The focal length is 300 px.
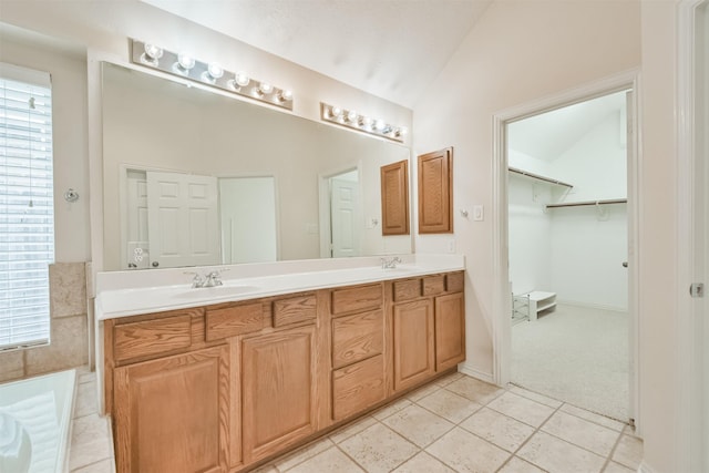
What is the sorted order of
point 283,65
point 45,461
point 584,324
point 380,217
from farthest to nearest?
point 584,324 → point 380,217 → point 283,65 → point 45,461

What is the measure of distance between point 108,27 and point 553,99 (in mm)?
2594

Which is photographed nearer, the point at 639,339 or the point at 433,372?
the point at 639,339

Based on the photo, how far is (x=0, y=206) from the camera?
1452mm

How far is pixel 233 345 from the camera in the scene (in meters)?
1.32

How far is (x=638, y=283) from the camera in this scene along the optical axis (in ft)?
5.41

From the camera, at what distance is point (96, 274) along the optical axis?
1474mm

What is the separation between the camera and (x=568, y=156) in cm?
473

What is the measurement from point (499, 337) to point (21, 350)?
2.83 m

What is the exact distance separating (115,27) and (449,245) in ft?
8.37

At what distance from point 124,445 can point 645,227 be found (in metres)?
2.25

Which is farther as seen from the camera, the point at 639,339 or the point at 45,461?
the point at 639,339

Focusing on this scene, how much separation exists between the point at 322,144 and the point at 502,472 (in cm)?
223

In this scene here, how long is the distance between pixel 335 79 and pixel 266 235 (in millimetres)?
1359

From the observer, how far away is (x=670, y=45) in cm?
119

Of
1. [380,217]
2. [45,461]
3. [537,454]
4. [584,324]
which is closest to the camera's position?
[45,461]

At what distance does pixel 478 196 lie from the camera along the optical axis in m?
2.34

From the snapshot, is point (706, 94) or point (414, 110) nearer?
point (706, 94)

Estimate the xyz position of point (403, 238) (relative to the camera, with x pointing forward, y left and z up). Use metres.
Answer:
(2.77, -0.46, -0.02)

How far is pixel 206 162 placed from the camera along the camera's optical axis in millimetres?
1796

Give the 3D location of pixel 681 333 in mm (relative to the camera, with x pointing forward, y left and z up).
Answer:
(1168, -1275, -380)

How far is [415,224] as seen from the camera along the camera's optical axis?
2.83 metres

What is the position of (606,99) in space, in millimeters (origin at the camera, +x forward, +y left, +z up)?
(4004, -3364, 1834)
